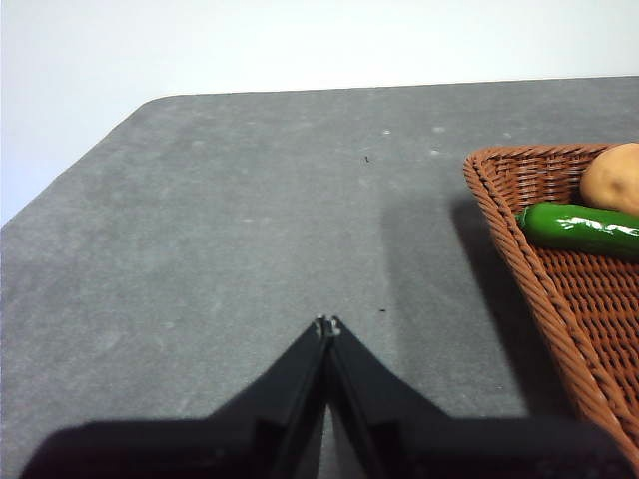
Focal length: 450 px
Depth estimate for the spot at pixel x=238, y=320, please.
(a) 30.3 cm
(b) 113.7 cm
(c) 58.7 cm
a
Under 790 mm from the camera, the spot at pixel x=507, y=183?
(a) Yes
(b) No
a
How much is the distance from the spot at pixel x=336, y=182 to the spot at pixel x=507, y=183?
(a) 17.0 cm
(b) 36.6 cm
a
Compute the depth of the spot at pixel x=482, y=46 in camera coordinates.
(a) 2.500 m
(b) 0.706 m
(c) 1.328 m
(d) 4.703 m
b
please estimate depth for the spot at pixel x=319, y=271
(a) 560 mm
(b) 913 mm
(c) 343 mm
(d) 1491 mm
c
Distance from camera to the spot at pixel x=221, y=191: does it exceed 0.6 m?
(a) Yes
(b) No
b
